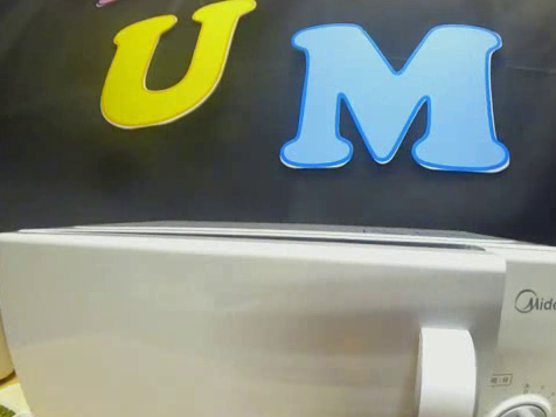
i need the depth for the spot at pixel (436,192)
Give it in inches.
19.3 in.

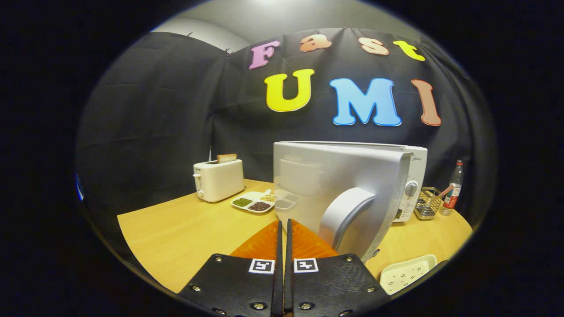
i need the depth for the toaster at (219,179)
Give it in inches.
20.2 in.

